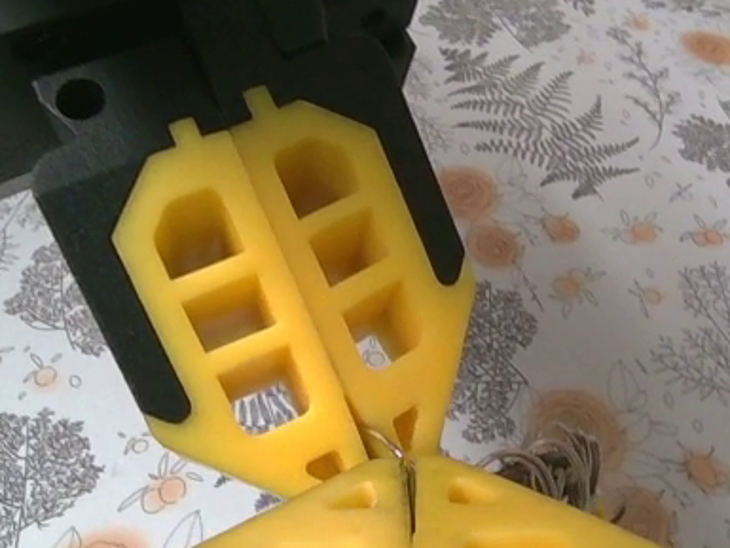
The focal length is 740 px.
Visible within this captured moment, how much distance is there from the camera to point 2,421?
1.045 ft

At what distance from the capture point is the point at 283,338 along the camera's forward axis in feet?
0.34

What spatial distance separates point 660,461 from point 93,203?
276 millimetres

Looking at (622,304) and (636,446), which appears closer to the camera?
(636,446)

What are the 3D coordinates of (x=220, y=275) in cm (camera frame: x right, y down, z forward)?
(-1.9, 0.0, 10.0)

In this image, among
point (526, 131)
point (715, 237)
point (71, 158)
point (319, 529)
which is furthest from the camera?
point (526, 131)

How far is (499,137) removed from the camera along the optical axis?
17.08 inches

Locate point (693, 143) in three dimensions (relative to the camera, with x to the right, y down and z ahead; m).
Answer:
(0.198, -0.079, 0.431)

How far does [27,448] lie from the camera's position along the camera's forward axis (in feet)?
1.02

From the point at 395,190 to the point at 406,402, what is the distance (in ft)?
0.10

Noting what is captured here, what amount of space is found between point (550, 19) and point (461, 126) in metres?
0.14

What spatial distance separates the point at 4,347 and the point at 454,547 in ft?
1.05

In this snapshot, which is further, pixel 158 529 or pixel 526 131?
pixel 526 131

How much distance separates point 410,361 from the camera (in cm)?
10.9

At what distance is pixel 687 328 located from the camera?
34.7cm

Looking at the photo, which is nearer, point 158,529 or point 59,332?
point 158,529

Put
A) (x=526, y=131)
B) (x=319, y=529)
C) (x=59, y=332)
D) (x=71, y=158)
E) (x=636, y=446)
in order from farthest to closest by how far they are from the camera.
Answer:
(x=526, y=131), (x=59, y=332), (x=636, y=446), (x=71, y=158), (x=319, y=529)

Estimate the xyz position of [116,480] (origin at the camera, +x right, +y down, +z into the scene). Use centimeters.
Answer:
(-9.7, 8.1, 30.2)

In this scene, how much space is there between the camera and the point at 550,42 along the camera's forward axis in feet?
1.63

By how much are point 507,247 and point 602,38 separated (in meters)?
0.22

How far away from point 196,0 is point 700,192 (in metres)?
0.37

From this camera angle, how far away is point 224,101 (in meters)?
0.10

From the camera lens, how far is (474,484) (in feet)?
0.27
